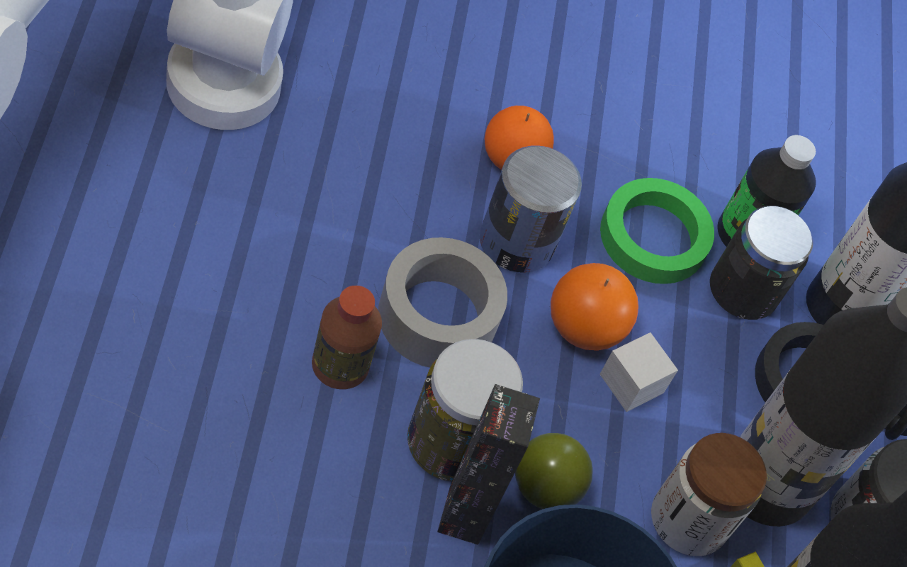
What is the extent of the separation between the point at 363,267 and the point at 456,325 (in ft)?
0.407

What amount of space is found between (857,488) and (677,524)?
164 mm

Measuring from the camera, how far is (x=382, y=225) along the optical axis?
4.935ft

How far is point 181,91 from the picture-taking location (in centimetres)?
150.3

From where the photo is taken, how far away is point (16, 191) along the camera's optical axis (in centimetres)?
144.8

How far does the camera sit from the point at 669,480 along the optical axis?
1347mm

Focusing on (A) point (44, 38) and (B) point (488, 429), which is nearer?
(B) point (488, 429)

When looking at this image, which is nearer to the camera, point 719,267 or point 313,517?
point 313,517

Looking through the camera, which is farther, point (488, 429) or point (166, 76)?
point (166, 76)

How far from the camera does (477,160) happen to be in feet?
5.139

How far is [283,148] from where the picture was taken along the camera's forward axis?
153.0 cm

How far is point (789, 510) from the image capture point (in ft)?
4.536

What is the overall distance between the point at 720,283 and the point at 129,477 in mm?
579

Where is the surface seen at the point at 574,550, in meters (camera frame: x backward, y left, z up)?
(-1.342, -0.102, -0.226)

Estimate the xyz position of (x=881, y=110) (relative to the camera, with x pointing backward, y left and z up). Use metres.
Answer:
(-1.705, -0.460, 0.186)

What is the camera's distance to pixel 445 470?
1352 mm

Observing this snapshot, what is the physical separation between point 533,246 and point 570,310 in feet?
0.251
